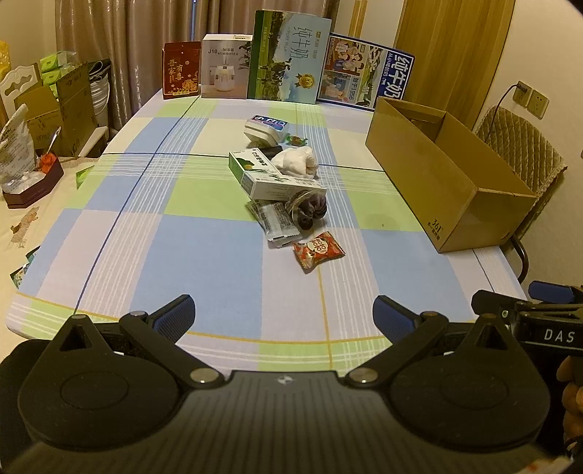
In the actual world, the blue-topped white box at (265, 127) is how far from the white rolled cloth at (297, 162) (millimetres)?
109
From the camera, how far is the white rolled cloth at (297, 162) (millimetres)?
423
Is the green-and-white carton at (271, 177) or is the blue-topped white box at (265, 127) the farther one from the camera?
blue-topped white box
Measure the straight-line distance from the checked tablecloth at (200, 255) to the dark hair scrunchie at (308, 208). Use millimetres.
149
How far into the scene is the dark hair scrunchie at (308, 208), counting from the camera (millimetres)?
350
Estimate the true distance between the silver sachet at (277, 224) and the red snack packet at (318, 250). Use millimetres.
61
